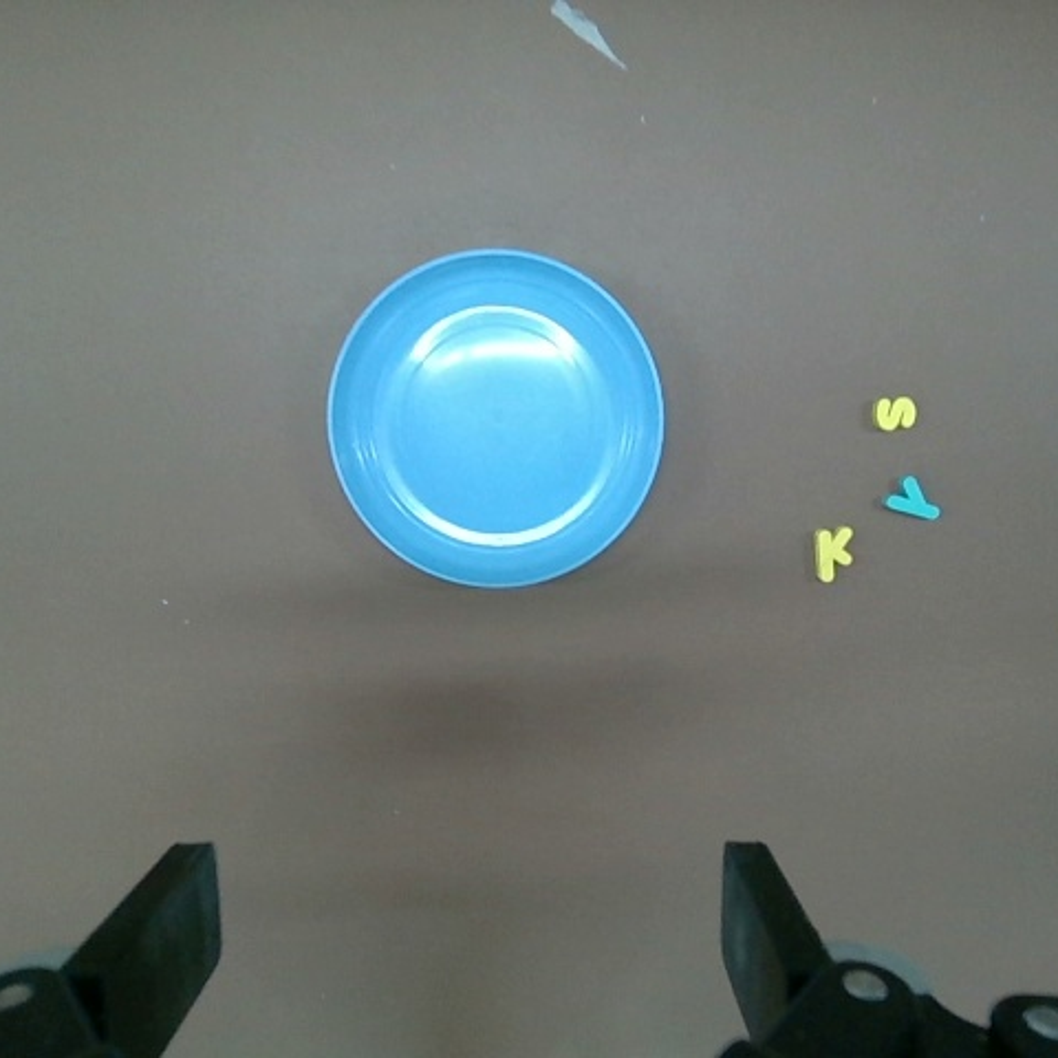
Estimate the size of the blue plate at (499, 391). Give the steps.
Real size ≈ 19.8 cm
Edges: (495, 250), (495, 587)
Size in pixels = 587 - 250 = 337 px
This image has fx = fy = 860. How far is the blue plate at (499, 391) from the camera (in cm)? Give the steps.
Depth = focal length * real size / size in pixels = 860 * 19.8 / 337 = 50.5 cm
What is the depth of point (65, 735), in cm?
55.2
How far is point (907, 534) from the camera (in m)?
0.542
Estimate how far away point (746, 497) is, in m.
0.537
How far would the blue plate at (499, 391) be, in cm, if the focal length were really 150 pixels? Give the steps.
Depth = focal length * real size / size in pixels = 150 * 19.8 / 337 = 8.8 cm
